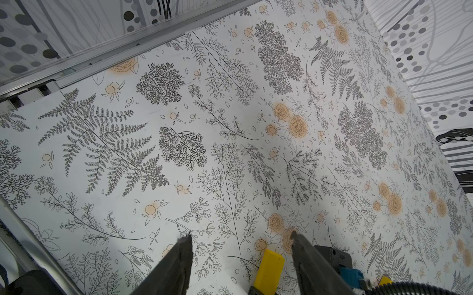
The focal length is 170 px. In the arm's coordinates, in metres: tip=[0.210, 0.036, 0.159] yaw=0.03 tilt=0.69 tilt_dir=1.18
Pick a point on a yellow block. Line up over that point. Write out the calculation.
Yellow block: pixel (271, 265)
Where the gripper would land: (204, 201)
Offset right in the image ~ 0.095 m
Offset up in the image ~ -0.086 m
Image right, in the arm's axes = (cos(yaw), sin(yaw)) = (cos(0.03), sin(0.03)) = (1.000, 0.030)
Image up, in the arm's axes = (-sin(yaw), cos(yaw)) = (-0.030, 1.000)
Move = offset right * image right + offset up * image up = 0.095 * (1.000, 0.030) + (-0.086) * (-0.030, 1.000) = (0.098, -0.083) m
Target = tip + move = (0.210, 0.036) + (0.098, -0.083) = (0.308, -0.047) m
Length of the move = sqrt(0.098**2 + (-0.083)**2) = 0.128 m
Lined up before the move (within 0.02 m)? 0.128 >= 0.02, so no
